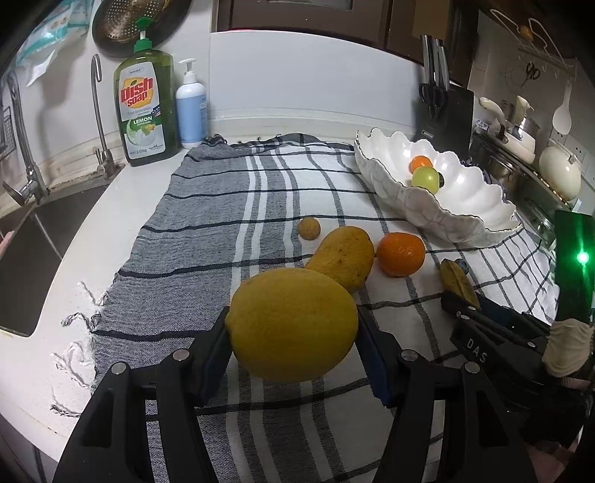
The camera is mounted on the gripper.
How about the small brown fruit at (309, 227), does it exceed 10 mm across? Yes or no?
yes
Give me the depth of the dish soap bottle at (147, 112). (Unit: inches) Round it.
Maybe 11 in.
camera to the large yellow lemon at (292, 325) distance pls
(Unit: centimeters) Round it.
About 8 cm.
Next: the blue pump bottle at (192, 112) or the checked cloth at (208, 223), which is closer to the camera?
The checked cloth is nearer.
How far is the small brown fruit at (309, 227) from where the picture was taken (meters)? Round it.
0.22 m, roughly.
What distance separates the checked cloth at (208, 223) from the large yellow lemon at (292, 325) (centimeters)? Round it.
approx 19 cm
